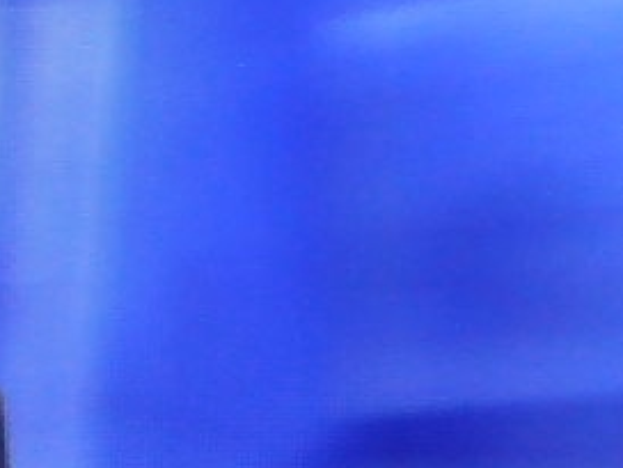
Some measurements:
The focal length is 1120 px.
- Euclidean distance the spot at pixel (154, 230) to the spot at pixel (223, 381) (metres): 0.05
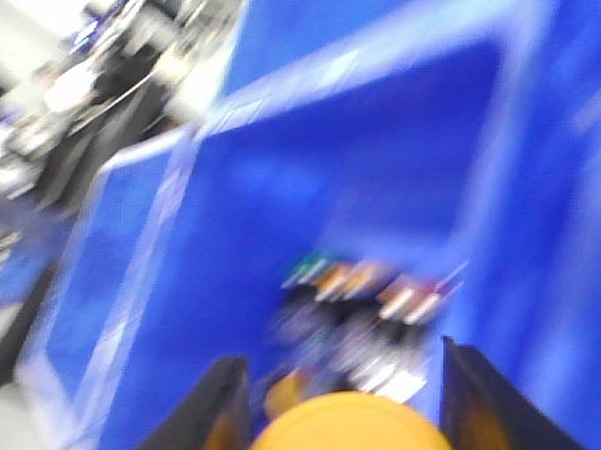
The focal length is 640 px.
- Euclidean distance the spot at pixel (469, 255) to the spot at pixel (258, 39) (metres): 0.44
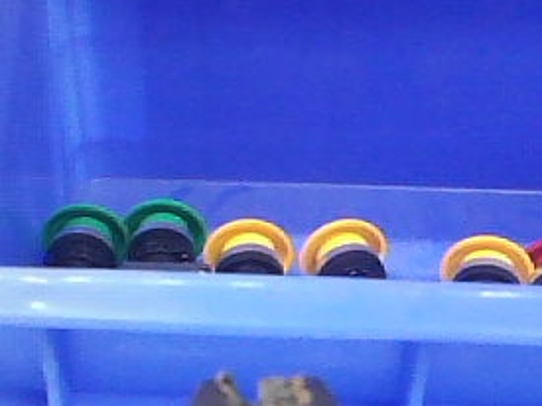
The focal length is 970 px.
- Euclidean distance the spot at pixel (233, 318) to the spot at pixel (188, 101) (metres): 0.33
